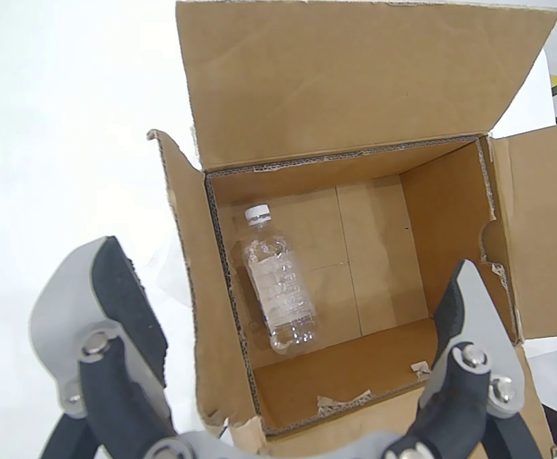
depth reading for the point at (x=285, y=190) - 408 mm
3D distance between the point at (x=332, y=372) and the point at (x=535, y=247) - 261 mm
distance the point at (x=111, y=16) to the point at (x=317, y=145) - 346 mm
